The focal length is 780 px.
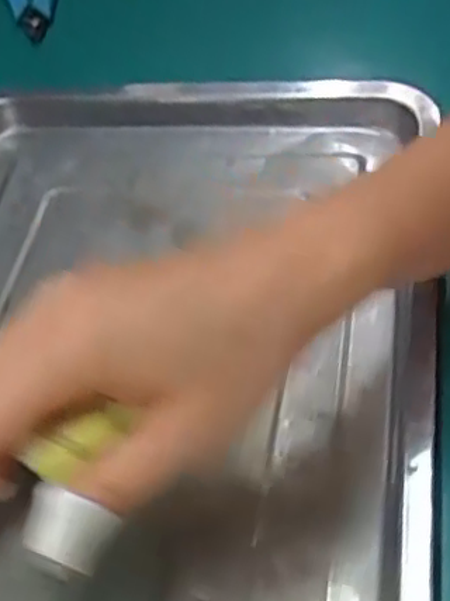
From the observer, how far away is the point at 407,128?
438mm

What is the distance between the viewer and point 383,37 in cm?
70.1

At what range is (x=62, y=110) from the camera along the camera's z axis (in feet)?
1.627

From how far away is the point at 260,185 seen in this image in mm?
443

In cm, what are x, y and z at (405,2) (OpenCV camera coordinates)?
(15.0, -24.6, 64.5)

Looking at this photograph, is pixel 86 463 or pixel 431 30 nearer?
pixel 86 463

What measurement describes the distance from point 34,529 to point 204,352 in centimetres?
6.9

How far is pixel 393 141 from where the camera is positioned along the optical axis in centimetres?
44.3

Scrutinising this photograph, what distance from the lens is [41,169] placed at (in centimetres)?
47.4

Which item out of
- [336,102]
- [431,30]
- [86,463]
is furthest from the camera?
[431,30]

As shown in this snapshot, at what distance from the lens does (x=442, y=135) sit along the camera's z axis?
29.6 cm

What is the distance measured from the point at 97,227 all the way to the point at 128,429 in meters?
0.224

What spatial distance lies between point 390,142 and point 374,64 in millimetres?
332

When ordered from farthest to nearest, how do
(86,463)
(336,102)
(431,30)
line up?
(431,30), (336,102), (86,463)

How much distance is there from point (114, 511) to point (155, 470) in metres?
0.016

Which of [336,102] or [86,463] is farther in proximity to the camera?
[336,102]

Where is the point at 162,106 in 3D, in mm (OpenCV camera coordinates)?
(-37, -117, 483)

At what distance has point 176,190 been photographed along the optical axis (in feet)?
1.481

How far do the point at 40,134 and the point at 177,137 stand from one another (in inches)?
3.42

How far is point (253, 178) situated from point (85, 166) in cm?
10.0

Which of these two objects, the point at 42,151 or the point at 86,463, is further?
the point at 42,151

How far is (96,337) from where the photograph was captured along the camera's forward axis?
0.750ft

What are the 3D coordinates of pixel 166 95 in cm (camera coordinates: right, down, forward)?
(-3.4, -12.3, 48.1)
